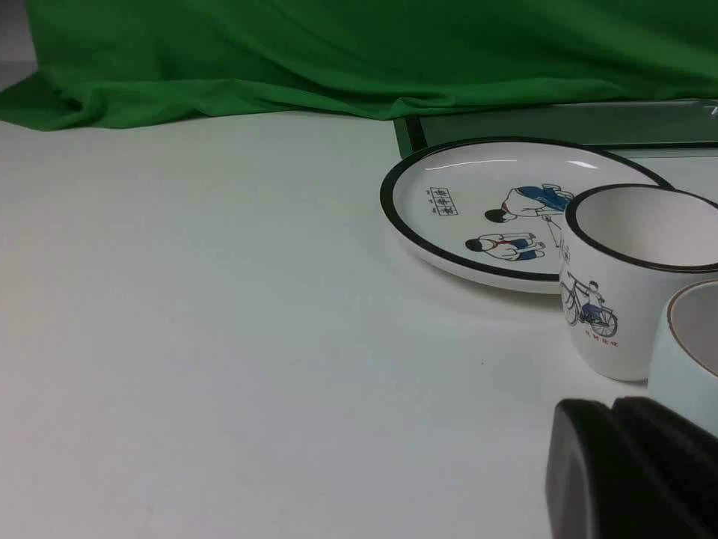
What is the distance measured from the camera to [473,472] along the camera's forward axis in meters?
0.281

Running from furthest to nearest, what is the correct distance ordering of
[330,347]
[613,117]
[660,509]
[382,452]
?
[613,117] → [330,347] → [382,452] → [660,509]

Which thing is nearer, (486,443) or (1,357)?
(486,443)

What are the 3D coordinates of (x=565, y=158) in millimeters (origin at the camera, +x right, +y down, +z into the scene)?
(149, -80, 494)

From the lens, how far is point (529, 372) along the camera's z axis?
1.086 feet

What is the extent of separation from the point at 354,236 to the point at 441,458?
18.6 centimetres

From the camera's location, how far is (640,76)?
62.3 cm

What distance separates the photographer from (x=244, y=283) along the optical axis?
39.6cm

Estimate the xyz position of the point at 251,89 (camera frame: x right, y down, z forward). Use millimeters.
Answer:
(-97, -163, 613)

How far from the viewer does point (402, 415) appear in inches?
12.13

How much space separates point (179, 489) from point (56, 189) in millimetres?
307

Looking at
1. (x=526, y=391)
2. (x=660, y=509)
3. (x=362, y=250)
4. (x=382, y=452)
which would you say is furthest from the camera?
(x=362, y=250)

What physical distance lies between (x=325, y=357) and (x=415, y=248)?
8.8 centimetres

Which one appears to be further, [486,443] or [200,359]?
[200,359]

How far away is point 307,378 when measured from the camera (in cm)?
32.9

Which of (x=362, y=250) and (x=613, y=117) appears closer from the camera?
(x=362, y=250)

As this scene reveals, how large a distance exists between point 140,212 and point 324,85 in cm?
22.5

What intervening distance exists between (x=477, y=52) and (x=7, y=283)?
427mm

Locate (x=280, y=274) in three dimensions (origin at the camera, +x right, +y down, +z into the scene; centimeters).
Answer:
(-4.7, 0.3, 40.5)

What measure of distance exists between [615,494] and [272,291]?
1.027 feet

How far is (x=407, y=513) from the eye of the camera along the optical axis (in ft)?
0.869

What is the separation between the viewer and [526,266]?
398mm

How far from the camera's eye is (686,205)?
1.048ft
